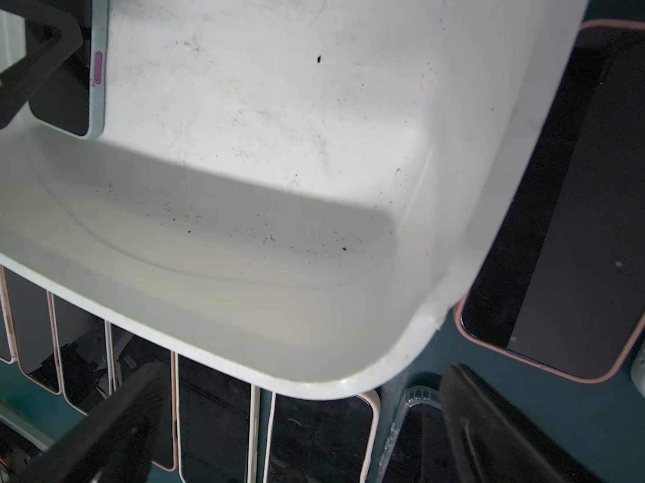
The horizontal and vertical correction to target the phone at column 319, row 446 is 0.6 in to the right and 6.0 in down.
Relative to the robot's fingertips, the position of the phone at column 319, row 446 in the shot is lower.
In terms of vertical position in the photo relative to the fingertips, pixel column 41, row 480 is further down.
